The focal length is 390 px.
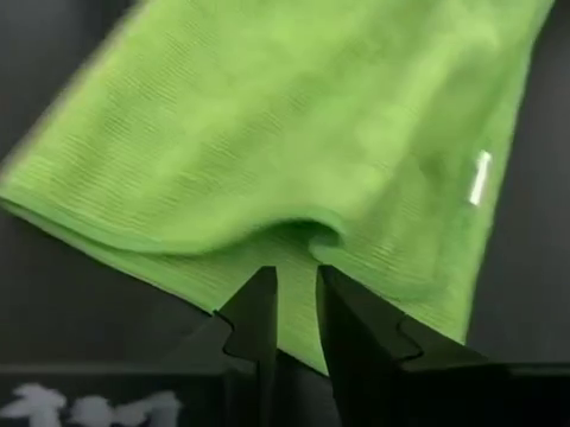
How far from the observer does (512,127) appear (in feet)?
0.572

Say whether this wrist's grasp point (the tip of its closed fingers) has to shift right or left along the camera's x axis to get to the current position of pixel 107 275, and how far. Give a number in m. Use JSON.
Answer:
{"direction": "left", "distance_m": 0.060}

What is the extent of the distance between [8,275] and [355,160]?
0.396ft

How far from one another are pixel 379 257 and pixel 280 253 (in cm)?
3.2

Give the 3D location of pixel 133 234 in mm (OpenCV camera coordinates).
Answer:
(-49, 7, 121)

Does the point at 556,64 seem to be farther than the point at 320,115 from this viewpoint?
Yes

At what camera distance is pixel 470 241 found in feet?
0.478

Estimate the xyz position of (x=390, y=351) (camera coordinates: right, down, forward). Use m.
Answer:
(0.017, 0.022, 0.062)

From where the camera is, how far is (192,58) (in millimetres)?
152

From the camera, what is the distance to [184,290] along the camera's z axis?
120 mm

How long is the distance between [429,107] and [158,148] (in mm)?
103

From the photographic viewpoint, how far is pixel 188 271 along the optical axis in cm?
12.2

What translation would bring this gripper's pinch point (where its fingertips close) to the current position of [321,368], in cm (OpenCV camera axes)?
(0.8, 2.8, 0.7)

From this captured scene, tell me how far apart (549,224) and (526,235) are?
12 mm

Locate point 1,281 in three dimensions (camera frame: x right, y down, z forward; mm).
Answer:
(-91, 22, 116)

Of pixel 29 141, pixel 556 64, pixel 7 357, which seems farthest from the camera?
pixel 556 64

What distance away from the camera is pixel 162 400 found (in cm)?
3.5

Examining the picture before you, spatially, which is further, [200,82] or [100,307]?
[200,82]

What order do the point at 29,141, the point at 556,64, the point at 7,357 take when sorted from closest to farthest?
the point at 7,357 < the point at 29,141 < the point at 556,64

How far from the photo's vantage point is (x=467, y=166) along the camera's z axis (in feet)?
0.513

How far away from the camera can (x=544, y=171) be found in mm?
169

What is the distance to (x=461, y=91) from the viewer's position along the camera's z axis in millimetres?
162

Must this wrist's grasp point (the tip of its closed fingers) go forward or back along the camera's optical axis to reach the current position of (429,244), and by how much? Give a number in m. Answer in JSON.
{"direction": "forward", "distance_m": 0.027}

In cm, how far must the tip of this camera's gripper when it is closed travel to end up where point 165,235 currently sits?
4.5

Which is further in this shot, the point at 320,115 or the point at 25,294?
the point at 320,115

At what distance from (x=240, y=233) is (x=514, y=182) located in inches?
4.59

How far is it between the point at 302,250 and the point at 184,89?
3.03 inches
